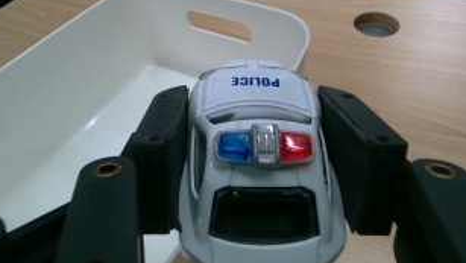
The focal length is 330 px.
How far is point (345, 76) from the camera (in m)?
0.329
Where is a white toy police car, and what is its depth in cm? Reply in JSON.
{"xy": [261, 215], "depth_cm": 7.7}
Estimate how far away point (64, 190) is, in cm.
27.7
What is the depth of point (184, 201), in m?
0.081
